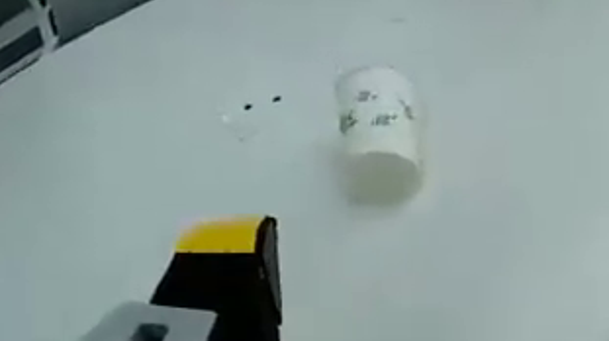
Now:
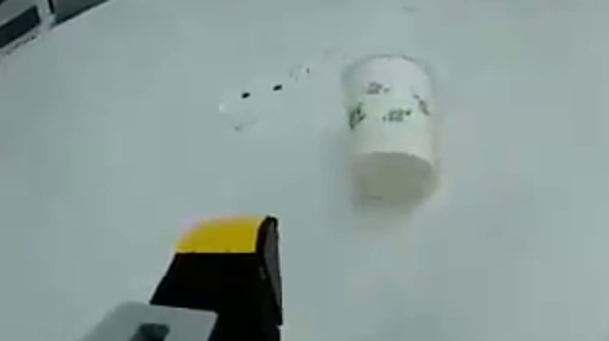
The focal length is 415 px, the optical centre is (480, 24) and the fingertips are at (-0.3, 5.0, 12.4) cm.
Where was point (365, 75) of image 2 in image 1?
[355, 84]
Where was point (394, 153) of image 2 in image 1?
[379, 153]
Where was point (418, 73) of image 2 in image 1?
[403, 81]
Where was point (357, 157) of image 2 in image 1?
[347, 160]
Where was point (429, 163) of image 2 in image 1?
[414, 163]
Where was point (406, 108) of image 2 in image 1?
[392, 113]
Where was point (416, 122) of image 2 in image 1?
[401, 126]
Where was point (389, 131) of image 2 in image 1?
[376, 134]
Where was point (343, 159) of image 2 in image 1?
[336, 165]
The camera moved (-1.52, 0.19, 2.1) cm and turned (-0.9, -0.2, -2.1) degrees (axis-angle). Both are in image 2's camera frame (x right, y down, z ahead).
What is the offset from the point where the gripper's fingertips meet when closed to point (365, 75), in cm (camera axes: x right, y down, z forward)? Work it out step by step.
In image 1: (355, 84)
Lens distortion: too large to triangulate
Depth by eye ≈ 28.1 cm
Right of the camera ≈ -8.0 cm
Down from the camera ≈ 3.6 cm
From the fingertips = (right, down, depth) − fingertips = (-8.0, 3.6, 28.1) − (-0.3, 5.0, 12.4) = (-7.7, -1.4, 15.7) cm
Between the fingers? no
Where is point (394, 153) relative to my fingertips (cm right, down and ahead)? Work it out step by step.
In image 1: (379, 153)
Lens distortion: too large to triangulate
Depth by eye ≈ 23.5 cm
Right of the camera ≈ -5.1 cm
Down from the camera ≈ 7.7 cm
From the fingertips = (right, down, depth) − fingertips = (-5.1, 7.7, 23.5) − (-0.3, 5.0, 12.4) = (-4.8, 2.7, 11.1) cm
Between the fingers? no
